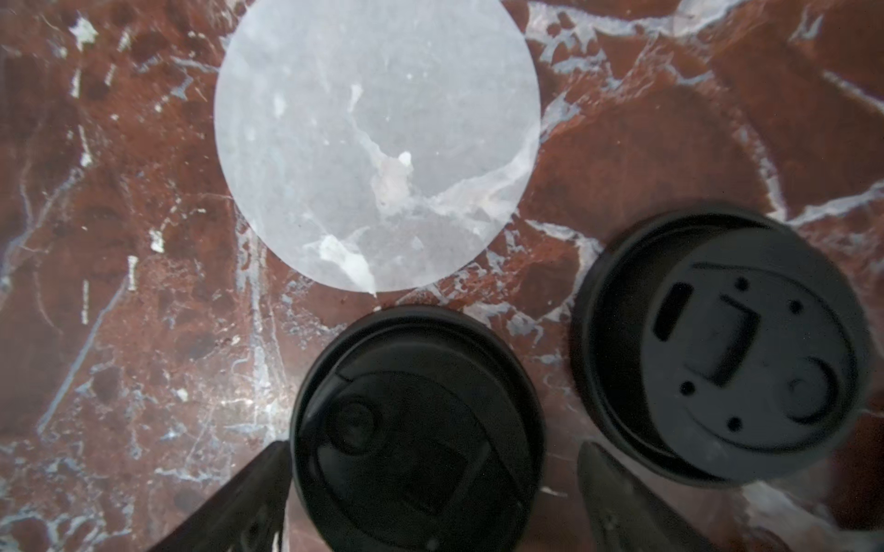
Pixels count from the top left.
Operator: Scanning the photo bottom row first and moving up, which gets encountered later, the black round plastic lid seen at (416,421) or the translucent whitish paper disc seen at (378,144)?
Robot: The translucent whitish paper disc.
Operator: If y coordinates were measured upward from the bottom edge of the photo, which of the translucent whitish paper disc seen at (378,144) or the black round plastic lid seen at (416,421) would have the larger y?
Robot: The translucent whitish paper disc.
